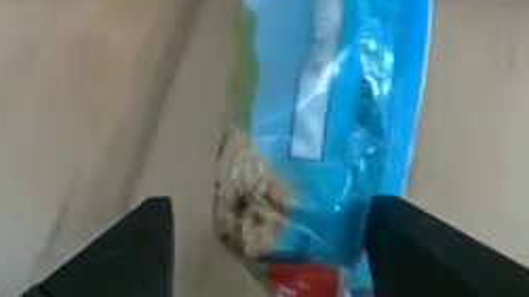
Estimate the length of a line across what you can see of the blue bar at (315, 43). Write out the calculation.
Physical span ~ 3.4 cm
Edge pixels: (236, 34), (426, 56)
Apparent span = sqrt((426 - 236)**2 + (56 - 34)**2) = 191 px
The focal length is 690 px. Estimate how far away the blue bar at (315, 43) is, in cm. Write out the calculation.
Distance from the camera = focal length * physical span / apparent span = 690 * 3.4 / 191 = 12.3 cm
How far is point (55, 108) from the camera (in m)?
0.14
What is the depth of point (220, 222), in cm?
11.7
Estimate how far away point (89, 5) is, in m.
0.14
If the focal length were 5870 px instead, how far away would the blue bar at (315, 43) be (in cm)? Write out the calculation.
Distance from the camera = focal length * physical span / apparent span = 5870 * 3.4 / 191 = 104.5 cm
